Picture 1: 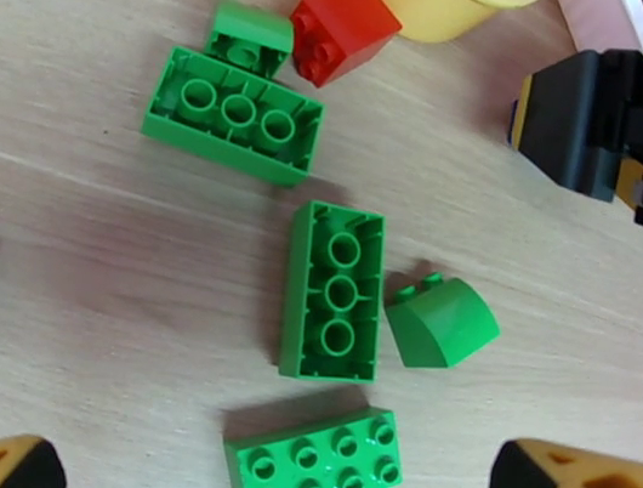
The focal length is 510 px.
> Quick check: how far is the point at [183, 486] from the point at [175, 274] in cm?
8.0 centimeters.
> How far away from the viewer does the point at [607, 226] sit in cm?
30.0 centimeters.
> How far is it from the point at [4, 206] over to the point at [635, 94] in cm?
24.7 centimeters.
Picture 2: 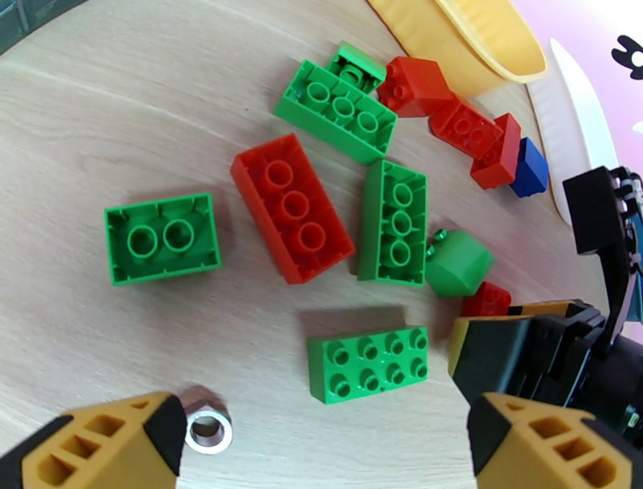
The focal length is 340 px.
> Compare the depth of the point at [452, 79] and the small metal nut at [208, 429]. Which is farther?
The point at [452, 79].
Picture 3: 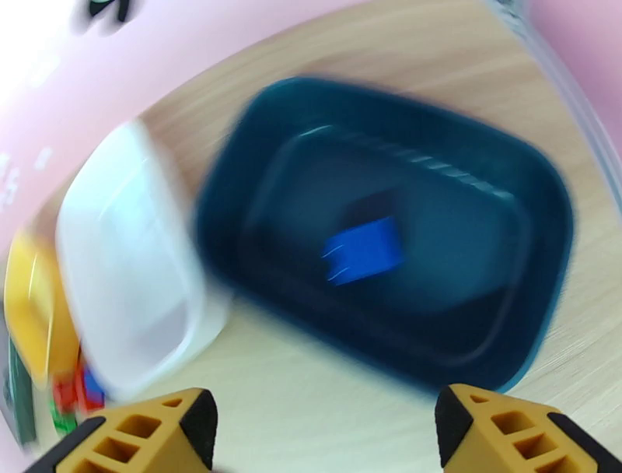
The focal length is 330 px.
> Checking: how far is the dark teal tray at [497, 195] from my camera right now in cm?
22.0 centimeters.
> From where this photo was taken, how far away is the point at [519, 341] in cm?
16.7 centimeters.
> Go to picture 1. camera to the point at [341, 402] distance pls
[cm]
20.0 centimeters.
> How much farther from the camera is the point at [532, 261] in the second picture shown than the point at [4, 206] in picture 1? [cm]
10.5 centimeters.
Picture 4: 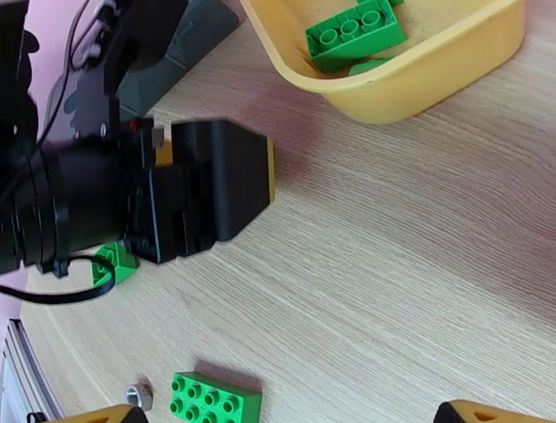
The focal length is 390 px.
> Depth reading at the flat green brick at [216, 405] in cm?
21.4 centimeters.
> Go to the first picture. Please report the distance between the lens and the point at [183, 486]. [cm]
16.8 centimeters.
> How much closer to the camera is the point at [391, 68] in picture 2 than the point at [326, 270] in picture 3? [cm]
6.6 centimeters.
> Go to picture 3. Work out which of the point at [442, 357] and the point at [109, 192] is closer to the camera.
The point at [442, 357].
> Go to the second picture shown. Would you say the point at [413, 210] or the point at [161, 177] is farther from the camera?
The point at [413, 210].
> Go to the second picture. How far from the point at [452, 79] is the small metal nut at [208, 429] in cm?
26.8 centimeters.
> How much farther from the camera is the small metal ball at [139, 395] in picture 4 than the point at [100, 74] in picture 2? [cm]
13.3 centimeters.
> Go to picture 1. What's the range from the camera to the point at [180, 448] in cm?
17.0 centimeters.
